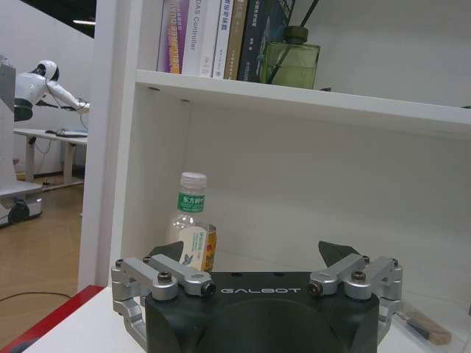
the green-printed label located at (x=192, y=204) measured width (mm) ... 27
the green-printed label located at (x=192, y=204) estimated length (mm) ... 38
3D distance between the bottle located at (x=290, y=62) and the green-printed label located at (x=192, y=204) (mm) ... 283
